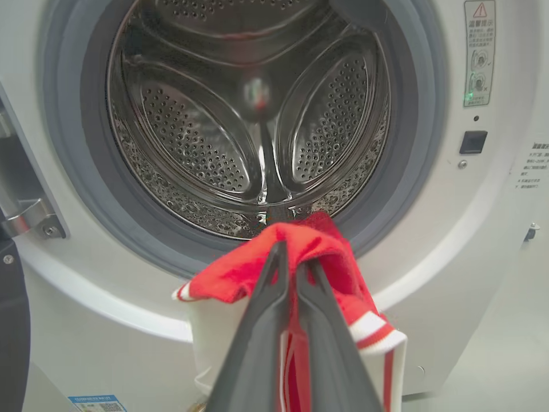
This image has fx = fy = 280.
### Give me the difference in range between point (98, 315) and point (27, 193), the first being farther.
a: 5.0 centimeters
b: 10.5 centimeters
a

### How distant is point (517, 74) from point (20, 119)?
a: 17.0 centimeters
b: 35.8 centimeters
b

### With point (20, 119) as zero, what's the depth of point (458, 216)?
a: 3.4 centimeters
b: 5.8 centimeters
b

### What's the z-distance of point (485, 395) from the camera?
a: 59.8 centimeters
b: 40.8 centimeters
b

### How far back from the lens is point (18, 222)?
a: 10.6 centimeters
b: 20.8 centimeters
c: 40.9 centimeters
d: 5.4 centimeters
b

